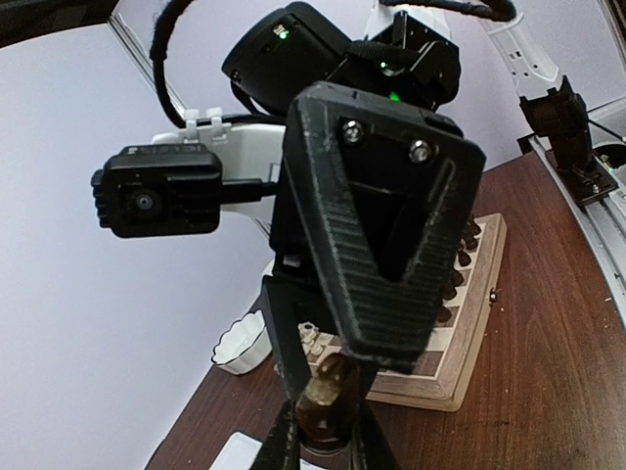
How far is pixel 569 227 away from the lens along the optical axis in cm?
33.7

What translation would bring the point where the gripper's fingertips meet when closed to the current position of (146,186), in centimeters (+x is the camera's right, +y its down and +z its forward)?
(-7.0, -7.6, 2.2)

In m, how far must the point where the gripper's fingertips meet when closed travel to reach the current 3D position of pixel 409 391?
0.23

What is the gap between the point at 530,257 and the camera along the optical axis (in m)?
0.35

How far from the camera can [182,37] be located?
2.336ft

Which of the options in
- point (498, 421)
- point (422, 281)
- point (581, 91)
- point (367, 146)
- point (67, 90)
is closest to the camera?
point (422, 281)

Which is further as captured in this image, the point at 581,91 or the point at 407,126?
the point at 581,91

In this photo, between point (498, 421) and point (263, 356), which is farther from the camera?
point (263, 356)

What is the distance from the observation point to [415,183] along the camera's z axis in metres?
0.09

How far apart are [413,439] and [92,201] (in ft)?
2.38

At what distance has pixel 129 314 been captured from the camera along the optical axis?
58.3 cm

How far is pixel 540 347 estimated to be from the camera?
25.3cm

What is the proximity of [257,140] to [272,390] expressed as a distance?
1.387 ft

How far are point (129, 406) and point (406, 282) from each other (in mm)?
663

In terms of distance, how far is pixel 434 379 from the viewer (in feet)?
0.92

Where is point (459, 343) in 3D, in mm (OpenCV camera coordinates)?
(136, 97, 298)

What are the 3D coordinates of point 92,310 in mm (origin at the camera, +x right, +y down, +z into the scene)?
(-448, 128, 525)

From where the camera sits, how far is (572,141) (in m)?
0.36

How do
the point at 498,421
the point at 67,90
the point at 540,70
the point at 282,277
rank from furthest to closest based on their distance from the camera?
the point at 67,90 > the point at 540,70 > the point at 498,421 > the point at 282,277

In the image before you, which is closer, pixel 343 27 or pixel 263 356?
pixel 263 356

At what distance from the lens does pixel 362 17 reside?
0.56 m

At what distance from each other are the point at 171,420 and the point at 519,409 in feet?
2.04

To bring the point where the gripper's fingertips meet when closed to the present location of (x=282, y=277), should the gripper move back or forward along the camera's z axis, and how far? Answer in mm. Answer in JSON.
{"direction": "forward", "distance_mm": 60}

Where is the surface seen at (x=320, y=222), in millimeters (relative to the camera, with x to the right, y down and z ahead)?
(0, -5, 72)

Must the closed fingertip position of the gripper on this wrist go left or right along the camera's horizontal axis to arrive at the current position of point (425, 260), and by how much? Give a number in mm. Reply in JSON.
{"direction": "right", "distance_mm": 21}

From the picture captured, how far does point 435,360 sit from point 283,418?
0.26 m

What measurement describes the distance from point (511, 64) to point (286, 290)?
0.41 meters
